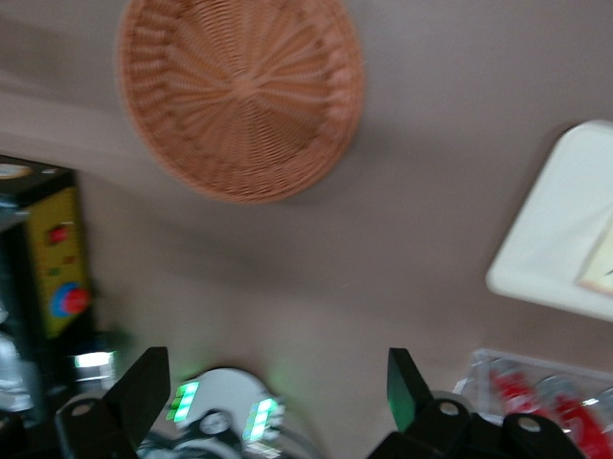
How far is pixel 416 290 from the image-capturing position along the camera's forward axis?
23.78 inches

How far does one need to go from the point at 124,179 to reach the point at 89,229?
125 millimetres

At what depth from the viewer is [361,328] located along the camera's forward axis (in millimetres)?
651

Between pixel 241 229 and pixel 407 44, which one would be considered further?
pixel 241 229

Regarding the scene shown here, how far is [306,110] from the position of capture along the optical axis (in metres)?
0.486

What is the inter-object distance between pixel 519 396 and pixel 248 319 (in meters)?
0.458

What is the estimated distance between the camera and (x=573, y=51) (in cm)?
43.3

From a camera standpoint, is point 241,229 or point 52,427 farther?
point 241,229

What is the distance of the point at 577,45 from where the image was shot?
0.430m

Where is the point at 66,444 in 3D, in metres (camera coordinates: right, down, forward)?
(-0.059, 0.051, 0.090)

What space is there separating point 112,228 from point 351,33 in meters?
0.477

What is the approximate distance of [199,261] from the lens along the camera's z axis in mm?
625

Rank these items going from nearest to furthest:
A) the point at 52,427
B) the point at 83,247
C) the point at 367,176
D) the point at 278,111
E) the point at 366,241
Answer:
1. the point at 52,427
2. the point at 278,111
3. the point at 367,176
4. the point at 366,241
5. the point at 83,247

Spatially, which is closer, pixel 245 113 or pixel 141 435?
pixel 141 435

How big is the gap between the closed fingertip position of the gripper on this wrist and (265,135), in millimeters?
393

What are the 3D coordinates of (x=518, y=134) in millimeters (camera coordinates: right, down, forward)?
(272, -130, 479)

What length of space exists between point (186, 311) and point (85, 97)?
38.1cm

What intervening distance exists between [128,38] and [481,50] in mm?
415

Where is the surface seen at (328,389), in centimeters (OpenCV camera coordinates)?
(3.7, 30.6, 72.9)

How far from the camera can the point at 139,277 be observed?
2.150 feet

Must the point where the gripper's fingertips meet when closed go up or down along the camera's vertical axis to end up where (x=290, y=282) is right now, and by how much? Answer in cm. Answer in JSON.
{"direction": "down", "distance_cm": 2.8}

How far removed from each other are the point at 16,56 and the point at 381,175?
0.526 metres

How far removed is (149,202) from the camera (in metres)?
0.585

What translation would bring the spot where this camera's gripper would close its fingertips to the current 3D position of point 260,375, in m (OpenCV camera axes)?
(-0.085, 0.226, 0.568)

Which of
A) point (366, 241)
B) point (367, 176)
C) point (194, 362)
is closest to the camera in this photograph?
point (367, 176)

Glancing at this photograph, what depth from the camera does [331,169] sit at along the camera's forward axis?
1.732ft

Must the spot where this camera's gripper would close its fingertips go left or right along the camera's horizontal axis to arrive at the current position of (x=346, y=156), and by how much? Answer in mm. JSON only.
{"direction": "right", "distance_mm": 64}
